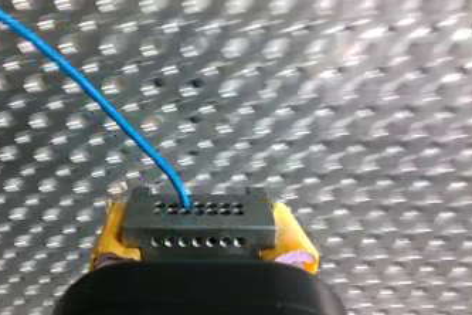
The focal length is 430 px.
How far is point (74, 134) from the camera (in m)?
0.233
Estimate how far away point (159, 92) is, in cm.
22.0
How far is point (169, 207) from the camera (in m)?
0.131
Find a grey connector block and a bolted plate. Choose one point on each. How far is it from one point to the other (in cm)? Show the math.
Grey connector block: pixel (220, 230), depth ≈ 12.1 cm
Bolted plate: pixel (299, 84), depth ≈ 21.6 cm
Gap across the image ≈ 7.4 cm
Depth gap = 21.6 - 12.1 = 9.5 cm
Total distance = √(gap across the image² + depth gap²) = √(7.4² + 9.5²) = 12.0 cm
